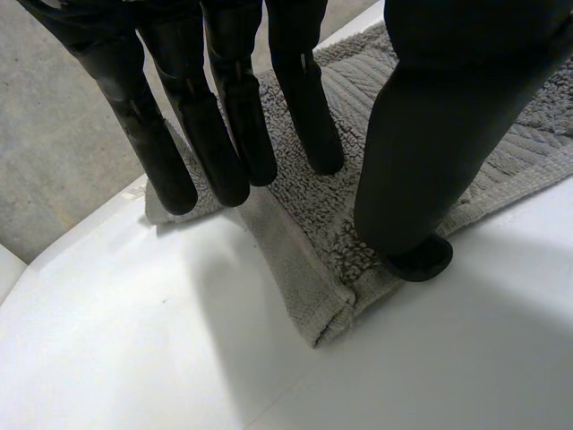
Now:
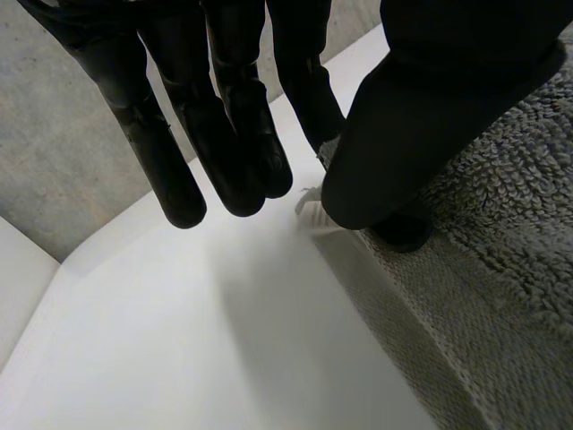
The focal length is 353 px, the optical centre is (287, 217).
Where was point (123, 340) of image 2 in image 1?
[84, 283]
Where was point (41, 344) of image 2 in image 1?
[13, 312]
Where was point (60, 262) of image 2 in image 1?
[27, 263]
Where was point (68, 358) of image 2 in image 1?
[39, 309]
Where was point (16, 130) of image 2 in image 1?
out of view
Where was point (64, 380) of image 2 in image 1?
[35, 320]
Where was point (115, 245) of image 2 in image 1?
[80, 238]
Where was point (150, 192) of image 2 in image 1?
[113, 198]
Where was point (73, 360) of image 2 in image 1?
[43, 308]
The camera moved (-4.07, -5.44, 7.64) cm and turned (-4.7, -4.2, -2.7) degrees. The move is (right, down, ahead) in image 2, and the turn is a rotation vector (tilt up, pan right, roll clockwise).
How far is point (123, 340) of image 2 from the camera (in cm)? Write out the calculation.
In image 1: (84, 283)
Lens distortion: small
Without the rotation = (84, 283) rotated by (4.7, 4.2, 2.7) degrees = (117, 243)
Disparity in y = 243 - 340 = -97 px
Pixels from centre = 243 - 217 = 26 px
Depth = (focal length × move down - pixels from centre × move ahead) / disparity = (353 × (-5.44) - 26 × 7.64) / (-97) = (-1920.32 - 198.64) / (-97) = -2118.96 / (-97) = 21.8 cm
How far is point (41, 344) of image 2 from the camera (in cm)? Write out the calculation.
In image 1: (13, 312)
Lens distortion: small
Without the rotation = (13, 312) rotated by (4.7, 4.2, 2.7) degrees = (53, 266)
Disparity in y = 266 - 344 = -78 px
Pixels from centre = 266 - 217 = 49 px
Depth = (focal length × move down - pixels from centre × move ahead) / disparity = (353 × (-5.44) - 49 × 7.64) / (-78) = (-1920.32 - 374.36) / (-78) = -2294.68 / (-78) = 29.4 cm
